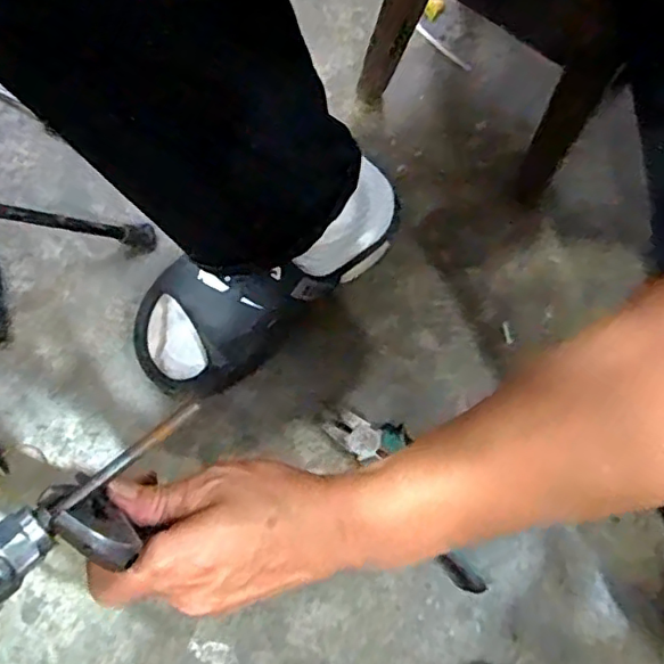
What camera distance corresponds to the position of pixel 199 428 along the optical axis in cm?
57.3

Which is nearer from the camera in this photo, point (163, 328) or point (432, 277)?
point (163, 328)

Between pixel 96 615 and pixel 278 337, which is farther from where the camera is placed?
pixel 278 337

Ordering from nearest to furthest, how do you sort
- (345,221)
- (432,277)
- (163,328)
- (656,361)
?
(656,361) < (345,221) < (163,328) < (432,277)

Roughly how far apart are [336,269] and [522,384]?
0.259 meters

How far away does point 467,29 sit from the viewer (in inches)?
28.68

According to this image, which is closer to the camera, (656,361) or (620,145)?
(656,361)

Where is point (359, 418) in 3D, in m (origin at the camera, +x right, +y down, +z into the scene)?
(0.023, 0.075, 0.585)

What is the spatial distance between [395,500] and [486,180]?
43.3 centimetres

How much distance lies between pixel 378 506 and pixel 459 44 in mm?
579

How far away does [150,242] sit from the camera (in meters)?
0.625

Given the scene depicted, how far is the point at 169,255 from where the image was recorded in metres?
0.627

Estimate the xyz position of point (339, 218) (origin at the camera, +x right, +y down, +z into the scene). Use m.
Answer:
(0.006, -0.087, 0.501)

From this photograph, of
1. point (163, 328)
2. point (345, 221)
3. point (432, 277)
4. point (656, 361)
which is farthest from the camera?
point (432, 277)

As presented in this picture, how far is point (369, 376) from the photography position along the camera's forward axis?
60.3cm

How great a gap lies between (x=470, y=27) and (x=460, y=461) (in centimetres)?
58.0

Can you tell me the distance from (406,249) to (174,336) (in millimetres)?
236

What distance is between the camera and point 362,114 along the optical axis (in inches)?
27.36

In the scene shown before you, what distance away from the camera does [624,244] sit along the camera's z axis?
649 mm

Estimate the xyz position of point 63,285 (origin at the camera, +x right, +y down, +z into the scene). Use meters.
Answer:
(-0.255, -0.044, 0.610)

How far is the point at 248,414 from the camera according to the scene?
1.922 ft

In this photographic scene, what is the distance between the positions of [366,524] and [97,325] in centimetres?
37.3

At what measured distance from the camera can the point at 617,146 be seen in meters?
0.661
